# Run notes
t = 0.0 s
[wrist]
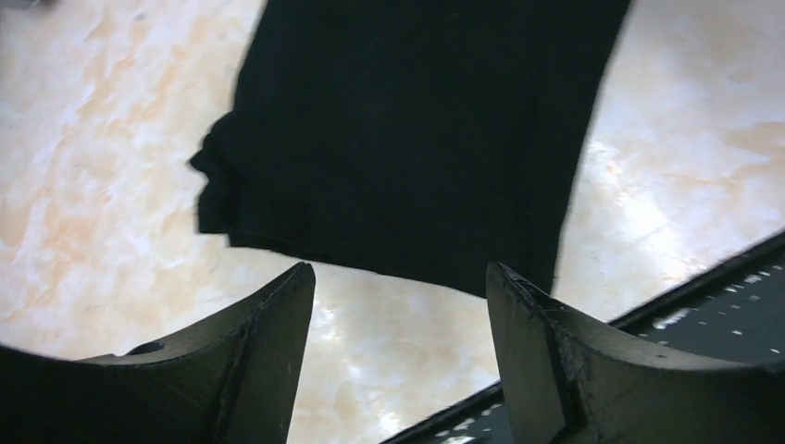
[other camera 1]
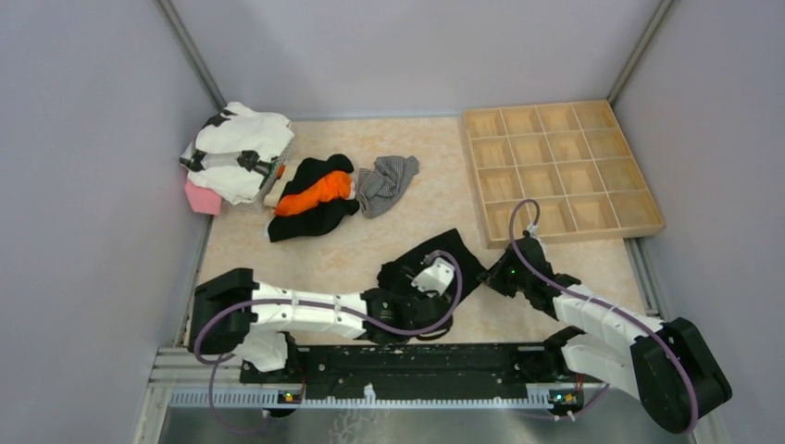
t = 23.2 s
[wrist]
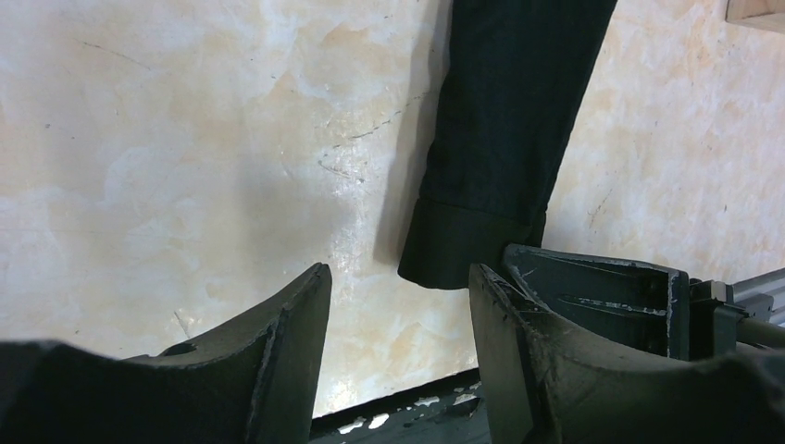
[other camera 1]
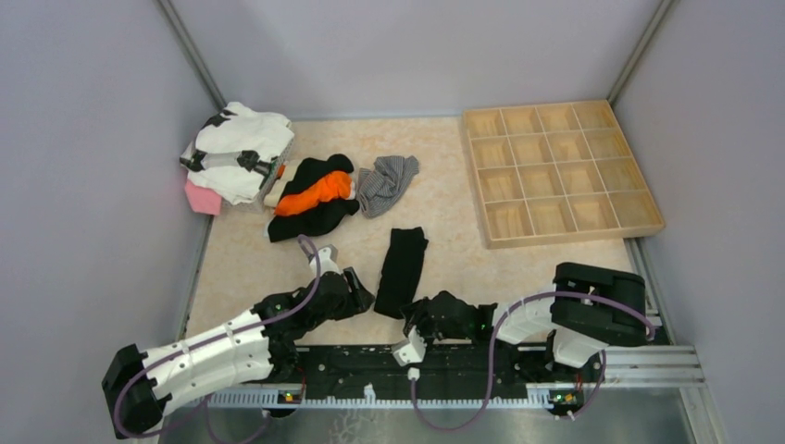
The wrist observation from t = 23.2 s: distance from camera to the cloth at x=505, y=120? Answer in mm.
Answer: About 200 mm.
